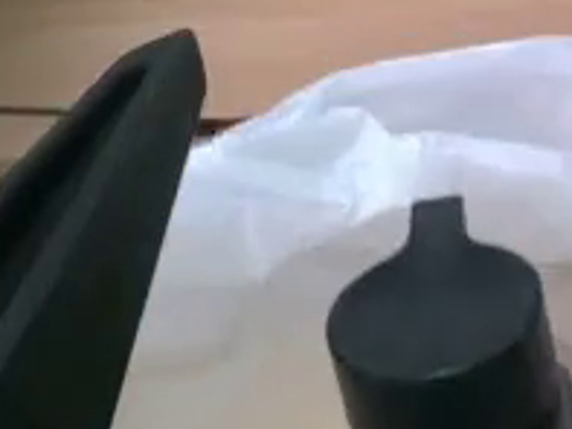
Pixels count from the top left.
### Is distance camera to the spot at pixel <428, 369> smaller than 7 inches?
Yes

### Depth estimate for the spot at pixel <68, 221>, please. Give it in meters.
0.098 meters

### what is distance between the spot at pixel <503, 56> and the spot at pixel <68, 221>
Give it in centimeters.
16.9 centimeters

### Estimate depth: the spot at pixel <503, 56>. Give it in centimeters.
24.3 centimeters

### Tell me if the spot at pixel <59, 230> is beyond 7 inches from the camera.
No

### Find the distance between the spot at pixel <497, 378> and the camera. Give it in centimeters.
12.9 centimeters

